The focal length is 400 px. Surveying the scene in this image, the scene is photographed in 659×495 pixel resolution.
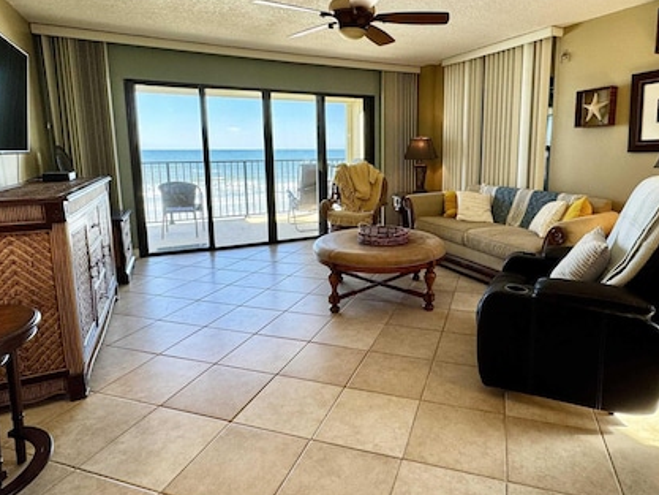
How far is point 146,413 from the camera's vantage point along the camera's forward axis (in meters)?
2.15

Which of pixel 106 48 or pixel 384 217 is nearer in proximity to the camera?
pixel 106 48

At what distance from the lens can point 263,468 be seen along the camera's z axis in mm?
1725

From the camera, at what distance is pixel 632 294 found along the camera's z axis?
1592 mm

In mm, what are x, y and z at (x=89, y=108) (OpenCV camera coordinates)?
(-2497, -1508, 4508)

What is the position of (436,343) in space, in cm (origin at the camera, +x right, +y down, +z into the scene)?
(73, 62, 262)

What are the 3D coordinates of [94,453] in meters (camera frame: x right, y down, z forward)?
(-0.95, 0.84, 1.91)

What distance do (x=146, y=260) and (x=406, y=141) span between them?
380 centimetres

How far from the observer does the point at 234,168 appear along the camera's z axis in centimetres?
608

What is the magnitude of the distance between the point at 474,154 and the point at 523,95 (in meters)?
1.06

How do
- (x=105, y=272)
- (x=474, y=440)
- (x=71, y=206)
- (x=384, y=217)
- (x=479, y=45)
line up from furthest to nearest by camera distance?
1. (x=384, y=217)
2. (x=479, y=45)
3. (x=105, y=272)
4. (x=71, y=206)
5. (x=474, y=440)

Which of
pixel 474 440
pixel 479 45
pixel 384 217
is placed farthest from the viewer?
pixel 384 217

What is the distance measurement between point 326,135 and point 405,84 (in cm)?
145

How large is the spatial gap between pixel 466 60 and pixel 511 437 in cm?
464

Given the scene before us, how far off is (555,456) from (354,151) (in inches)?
201

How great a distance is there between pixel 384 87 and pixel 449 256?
2869mm

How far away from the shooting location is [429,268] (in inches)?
121

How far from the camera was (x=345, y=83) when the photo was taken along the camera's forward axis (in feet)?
17.8

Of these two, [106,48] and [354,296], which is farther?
[106,48]

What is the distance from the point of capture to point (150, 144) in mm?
4987

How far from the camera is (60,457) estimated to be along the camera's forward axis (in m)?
1.90

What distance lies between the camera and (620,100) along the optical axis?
317cm

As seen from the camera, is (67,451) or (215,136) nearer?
(67,451)
